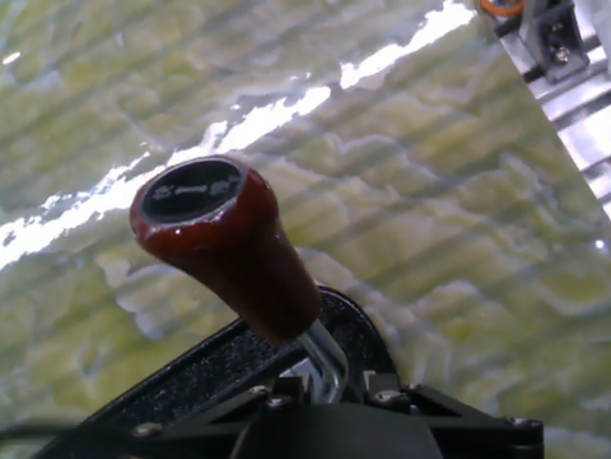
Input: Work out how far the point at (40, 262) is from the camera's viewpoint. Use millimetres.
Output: It's about 460 millimetres away.
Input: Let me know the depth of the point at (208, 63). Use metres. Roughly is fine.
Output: Around 0.45 metres.
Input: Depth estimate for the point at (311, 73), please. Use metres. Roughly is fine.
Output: About 0.43 metres from the camera.
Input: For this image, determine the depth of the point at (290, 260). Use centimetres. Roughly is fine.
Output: About 20 centimetres.
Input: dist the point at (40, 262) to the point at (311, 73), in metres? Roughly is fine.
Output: I get 0.25 metres.
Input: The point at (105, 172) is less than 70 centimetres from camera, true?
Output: yes
